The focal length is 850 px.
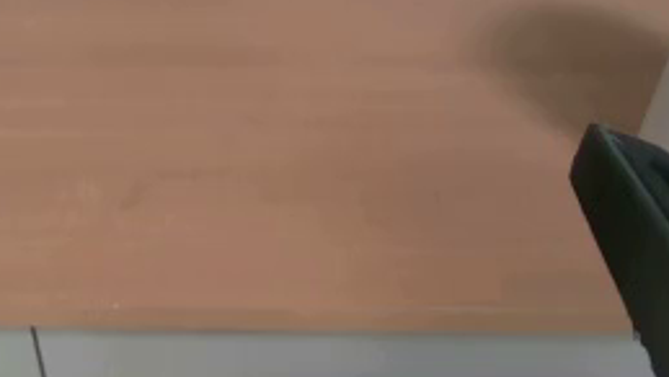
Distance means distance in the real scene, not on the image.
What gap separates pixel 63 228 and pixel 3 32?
0.246 m

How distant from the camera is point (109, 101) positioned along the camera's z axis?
566mm

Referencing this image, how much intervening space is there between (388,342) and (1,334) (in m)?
0.199

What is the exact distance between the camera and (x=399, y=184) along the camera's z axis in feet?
1.714

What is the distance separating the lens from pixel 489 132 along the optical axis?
1.878 ft

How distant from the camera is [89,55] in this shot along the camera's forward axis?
0.613 m

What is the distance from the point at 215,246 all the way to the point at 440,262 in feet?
0.403

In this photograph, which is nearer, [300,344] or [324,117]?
[300,344]

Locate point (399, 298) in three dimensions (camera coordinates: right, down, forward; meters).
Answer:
(0.031, 0.057, 0.448)

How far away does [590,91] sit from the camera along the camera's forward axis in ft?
2.042

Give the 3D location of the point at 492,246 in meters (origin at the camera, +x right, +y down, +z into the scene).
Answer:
(0.084, 0.032, 0.486)

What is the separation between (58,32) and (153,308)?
307 mm

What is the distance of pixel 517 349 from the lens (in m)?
0.453

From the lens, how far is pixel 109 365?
43.9 centimetres

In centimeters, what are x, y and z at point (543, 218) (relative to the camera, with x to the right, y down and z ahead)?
(11.6, 1.7, 50.7)

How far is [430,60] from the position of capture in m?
0.640

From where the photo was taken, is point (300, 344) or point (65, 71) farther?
point (65, 71)

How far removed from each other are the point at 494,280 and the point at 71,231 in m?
0.233

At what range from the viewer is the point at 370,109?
1.915 feet

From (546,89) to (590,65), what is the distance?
2.07 inches
